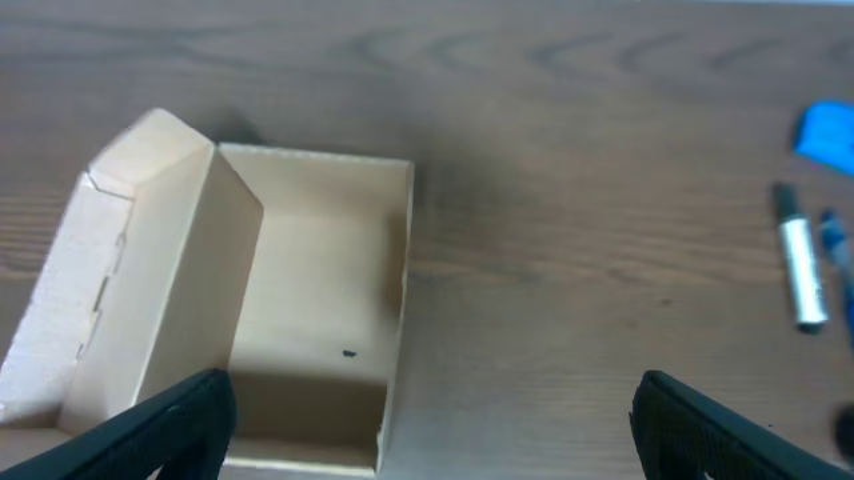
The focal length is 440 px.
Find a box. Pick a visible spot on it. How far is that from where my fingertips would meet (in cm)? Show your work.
Where the fingertips would meet: at (425, 394), depth ~ 9.5 cm
Box: at (227, 264), depth ~ 32.3 cm
Forward = object depth - fingertip depth = 32.3 - 9.5 = 22.8 cm
Right of the fingertips ~ -15.0 cm
Down from the fingertips ~ -1.6 cm
Total distance = sqrt(forward**2 + right**2 + down**2) = sqrt(22.8**2 + (-15.0)**2 + (-1.6)**2) = 27.3 cm
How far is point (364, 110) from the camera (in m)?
0.427
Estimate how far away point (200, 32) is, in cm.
45.3
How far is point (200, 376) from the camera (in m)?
0.086
